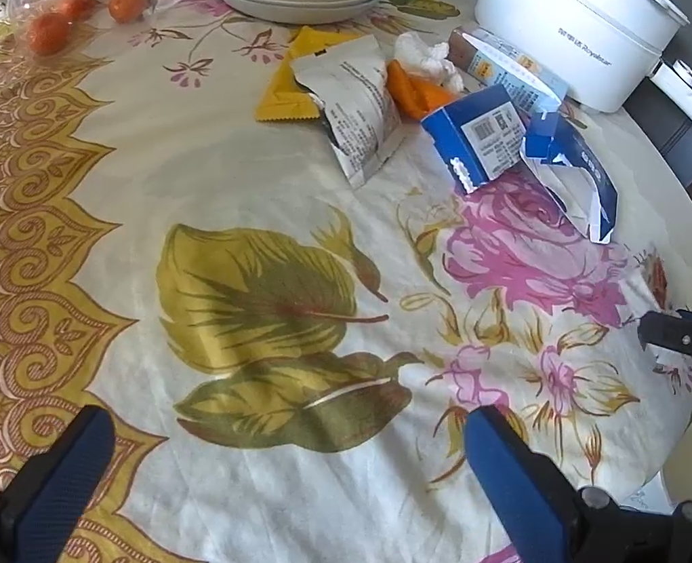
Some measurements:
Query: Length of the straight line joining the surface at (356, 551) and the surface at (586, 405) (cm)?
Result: 16.0
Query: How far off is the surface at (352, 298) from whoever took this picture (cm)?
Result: 21.8
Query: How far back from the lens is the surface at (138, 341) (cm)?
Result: 18.0
